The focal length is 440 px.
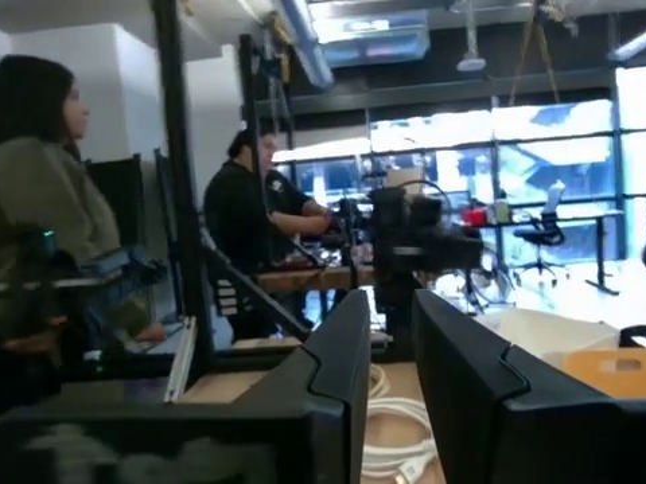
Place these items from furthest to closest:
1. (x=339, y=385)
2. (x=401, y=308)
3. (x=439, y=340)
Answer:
(x=401, y=308) > (x=439, y=340) > (x=339, y=385)

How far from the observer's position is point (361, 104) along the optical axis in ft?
14.479

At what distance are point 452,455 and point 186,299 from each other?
0.769m

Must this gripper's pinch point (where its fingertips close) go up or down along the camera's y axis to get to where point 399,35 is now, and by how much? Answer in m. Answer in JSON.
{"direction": "up", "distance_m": 1.872}

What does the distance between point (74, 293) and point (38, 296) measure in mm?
55

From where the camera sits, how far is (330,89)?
4452 millimetres

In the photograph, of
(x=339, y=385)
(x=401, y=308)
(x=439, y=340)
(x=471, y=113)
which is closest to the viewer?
(x=339, y=385)

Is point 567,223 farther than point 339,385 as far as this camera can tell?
Yes

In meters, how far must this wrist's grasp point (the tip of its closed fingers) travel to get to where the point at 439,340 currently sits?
0.024

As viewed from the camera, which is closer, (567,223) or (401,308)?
(401,308)

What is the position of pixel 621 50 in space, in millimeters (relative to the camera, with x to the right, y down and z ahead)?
(2869, -1849, 3952)

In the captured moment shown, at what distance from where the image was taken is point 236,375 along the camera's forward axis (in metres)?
0.784

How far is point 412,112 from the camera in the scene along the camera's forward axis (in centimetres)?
436.6

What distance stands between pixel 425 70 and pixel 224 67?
196.1cm

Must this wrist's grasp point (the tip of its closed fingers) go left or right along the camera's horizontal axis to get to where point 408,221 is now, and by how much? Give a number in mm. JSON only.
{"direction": "right", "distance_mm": 113}

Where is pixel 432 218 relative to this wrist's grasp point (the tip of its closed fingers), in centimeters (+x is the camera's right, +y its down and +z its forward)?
(14.4, -5.3, 53.3)

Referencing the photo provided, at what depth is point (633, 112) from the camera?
13.095ft

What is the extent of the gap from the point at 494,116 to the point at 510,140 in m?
0.291

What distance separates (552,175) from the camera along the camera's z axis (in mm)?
4184

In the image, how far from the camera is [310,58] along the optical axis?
3846 millimetres

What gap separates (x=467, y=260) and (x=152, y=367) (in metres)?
0.605

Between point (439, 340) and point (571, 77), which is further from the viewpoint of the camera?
point (571, 77)

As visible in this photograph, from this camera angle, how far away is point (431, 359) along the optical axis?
0.292 feet

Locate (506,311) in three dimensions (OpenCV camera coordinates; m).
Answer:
(0.322, 0.121, 0.742)

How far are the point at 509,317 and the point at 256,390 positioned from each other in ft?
2.480

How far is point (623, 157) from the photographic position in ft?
13.278

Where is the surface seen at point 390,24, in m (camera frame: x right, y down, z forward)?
(0.595, -1.892, 3.755)
